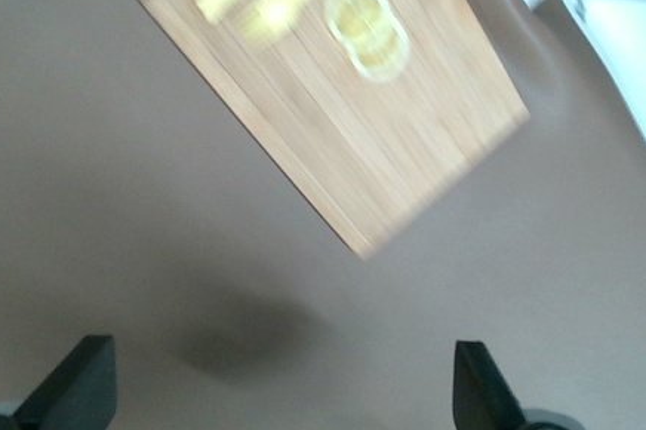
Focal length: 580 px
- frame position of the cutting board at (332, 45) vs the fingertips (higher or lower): higher
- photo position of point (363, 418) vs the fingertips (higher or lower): lower
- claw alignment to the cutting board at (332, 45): 2.0cm right, 12.9cm up
